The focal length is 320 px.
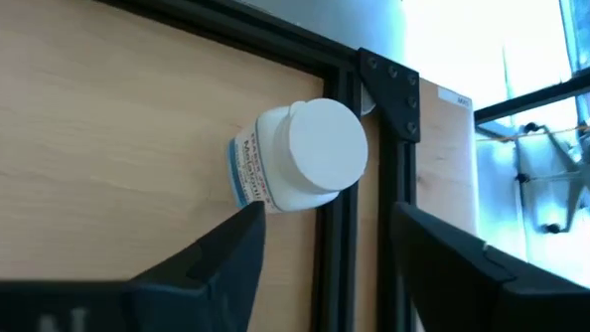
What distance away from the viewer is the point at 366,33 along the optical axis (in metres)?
1.489

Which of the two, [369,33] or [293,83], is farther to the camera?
[369,33]

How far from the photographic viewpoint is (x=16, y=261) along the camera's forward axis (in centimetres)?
14.3

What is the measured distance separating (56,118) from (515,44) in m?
2.698

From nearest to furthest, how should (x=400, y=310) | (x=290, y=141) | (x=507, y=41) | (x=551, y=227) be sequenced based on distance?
(x=290, y=141), (x=400, y=310), (x=551, y=227), (x=507, y=41)

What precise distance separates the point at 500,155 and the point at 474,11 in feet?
3.007

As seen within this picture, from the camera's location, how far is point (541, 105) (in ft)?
4.940

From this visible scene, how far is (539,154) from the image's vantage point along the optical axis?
81.14 inches

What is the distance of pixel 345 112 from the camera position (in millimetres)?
140

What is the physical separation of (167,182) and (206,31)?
0.315 feet

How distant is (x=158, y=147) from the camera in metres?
0.180

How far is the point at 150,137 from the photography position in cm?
17.9

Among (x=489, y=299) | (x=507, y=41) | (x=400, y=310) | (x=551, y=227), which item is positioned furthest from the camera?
(x=507, y=41)

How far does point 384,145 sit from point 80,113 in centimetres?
19.9

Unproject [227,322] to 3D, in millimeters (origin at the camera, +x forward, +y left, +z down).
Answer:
(74, 15, 36)

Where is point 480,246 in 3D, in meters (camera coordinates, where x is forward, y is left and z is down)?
(0.075, -0.043, 0.019)

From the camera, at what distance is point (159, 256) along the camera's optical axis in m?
0.171

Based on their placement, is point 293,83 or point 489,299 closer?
point 489,299

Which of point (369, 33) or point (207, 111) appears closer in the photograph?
point (207, 111)

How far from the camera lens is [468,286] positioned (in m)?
0.066

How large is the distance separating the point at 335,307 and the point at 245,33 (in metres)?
0.178

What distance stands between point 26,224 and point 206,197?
0.270ft

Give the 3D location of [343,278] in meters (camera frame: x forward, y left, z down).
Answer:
(0.202, -0.030, 0.071)
